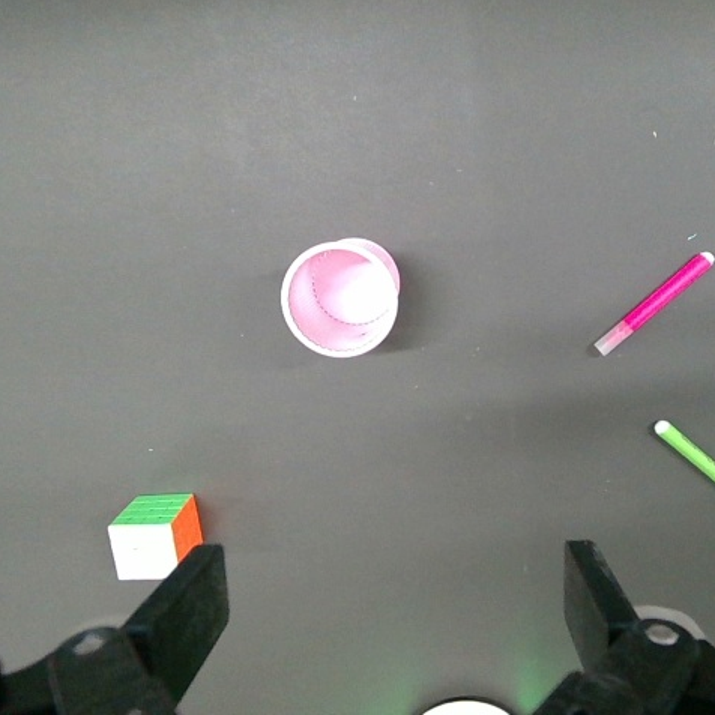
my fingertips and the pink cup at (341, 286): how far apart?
40.7 centimeters

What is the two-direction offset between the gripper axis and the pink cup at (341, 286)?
7.6 centimeters to the left, 9.8 centimeters up

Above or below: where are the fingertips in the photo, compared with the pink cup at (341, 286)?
below

